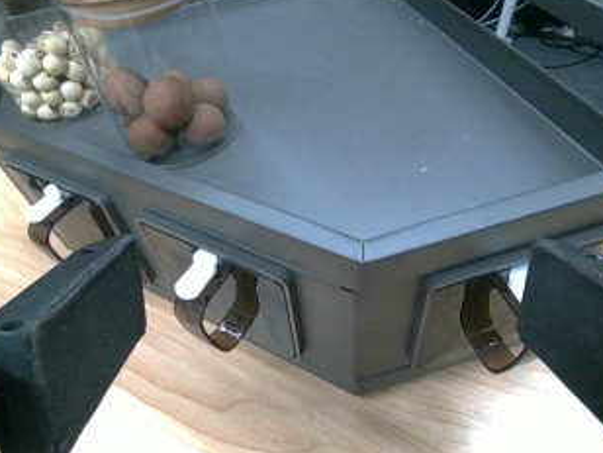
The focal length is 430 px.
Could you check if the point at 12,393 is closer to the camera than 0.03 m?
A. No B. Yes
A.
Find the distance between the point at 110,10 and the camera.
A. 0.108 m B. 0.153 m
B.
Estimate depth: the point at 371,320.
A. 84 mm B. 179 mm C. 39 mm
B.
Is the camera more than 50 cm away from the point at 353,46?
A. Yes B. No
B.
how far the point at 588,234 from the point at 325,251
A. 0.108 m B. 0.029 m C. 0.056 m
A.
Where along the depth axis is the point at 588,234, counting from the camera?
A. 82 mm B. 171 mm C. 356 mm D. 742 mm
B.
